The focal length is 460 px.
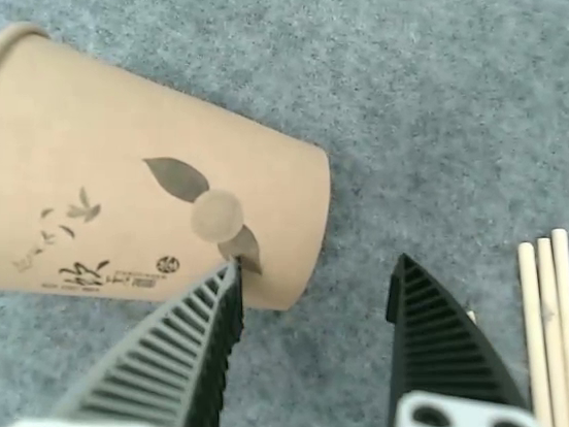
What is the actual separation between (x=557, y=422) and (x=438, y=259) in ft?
0.240

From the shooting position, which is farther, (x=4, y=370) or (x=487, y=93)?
(x=487, y=93)

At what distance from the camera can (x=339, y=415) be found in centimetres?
17.5

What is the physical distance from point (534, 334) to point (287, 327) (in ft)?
0.315

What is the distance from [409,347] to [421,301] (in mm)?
17

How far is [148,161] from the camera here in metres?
0.126

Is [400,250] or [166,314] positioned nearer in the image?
[166,314]

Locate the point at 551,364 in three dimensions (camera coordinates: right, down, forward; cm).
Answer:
(10.3, 5.8, 17.7)

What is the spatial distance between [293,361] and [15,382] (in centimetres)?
9.7

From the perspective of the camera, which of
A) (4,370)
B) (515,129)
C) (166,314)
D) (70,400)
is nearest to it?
(70,400)

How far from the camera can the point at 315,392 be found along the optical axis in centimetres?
17.5

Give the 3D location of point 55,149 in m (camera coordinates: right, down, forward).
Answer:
(-0.057, -0.016, 0.117)

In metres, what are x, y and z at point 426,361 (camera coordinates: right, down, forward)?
(0.028, 0.029, 0.092)

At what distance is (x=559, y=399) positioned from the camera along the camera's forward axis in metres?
0.174

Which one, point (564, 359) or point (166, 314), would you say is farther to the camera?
point (564, 359)

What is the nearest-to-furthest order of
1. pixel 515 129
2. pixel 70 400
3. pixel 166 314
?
1. pixel 70 400
2. pixel 166 314
3. pixel 515 129

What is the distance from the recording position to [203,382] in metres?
0.090

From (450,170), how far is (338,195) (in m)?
0.053

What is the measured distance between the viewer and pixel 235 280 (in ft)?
0.393

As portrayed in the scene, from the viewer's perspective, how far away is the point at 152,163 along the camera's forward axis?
0.126 m

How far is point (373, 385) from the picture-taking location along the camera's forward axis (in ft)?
0.586

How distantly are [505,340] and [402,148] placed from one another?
90 mm

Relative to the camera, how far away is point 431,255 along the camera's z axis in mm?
193
